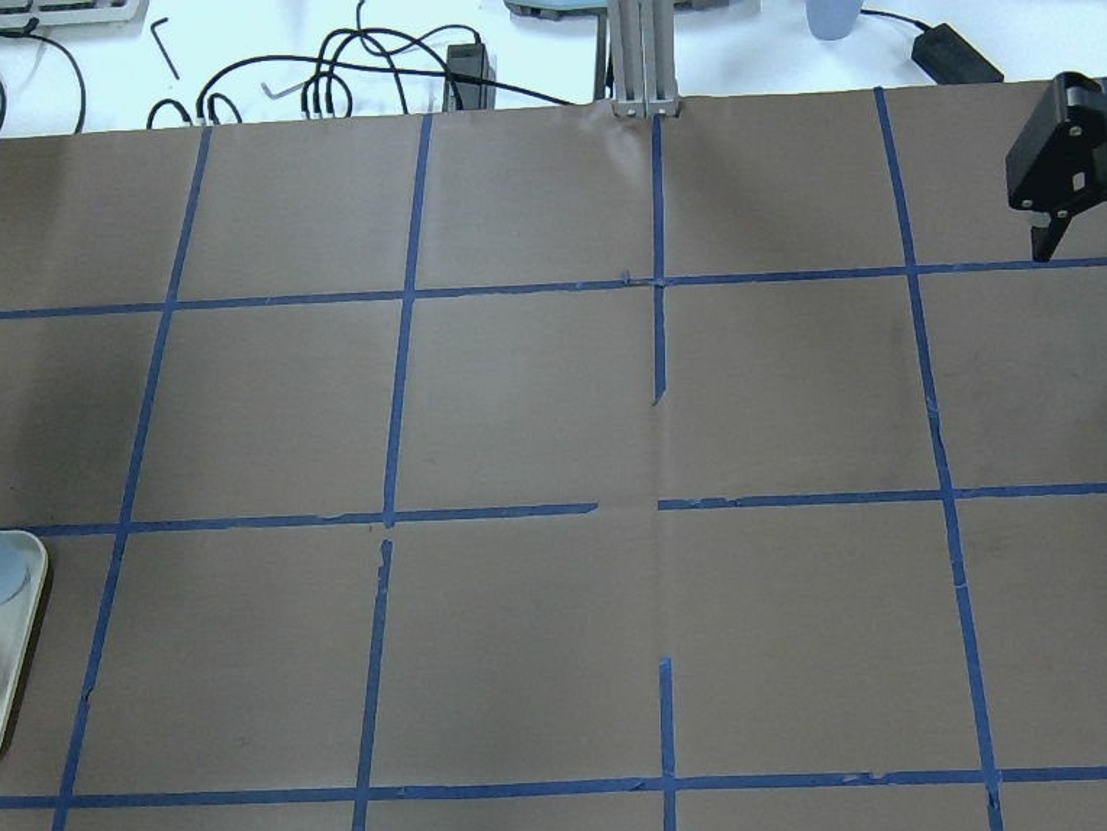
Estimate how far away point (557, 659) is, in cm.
83.1
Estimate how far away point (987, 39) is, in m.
1.200
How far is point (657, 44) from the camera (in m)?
0.981
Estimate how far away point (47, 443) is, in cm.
94.5
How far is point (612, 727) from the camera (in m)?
0.806
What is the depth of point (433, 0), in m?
1.283
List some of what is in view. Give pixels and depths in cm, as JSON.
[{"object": "blue cup on desk", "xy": [828, 19], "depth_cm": 118.3}, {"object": "black power adapter", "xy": [939, 52], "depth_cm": 116.4}]
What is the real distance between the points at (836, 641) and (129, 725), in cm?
58.3
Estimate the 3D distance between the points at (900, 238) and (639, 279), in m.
0.258
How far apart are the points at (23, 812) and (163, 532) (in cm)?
25.0
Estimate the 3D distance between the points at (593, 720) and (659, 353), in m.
0.350
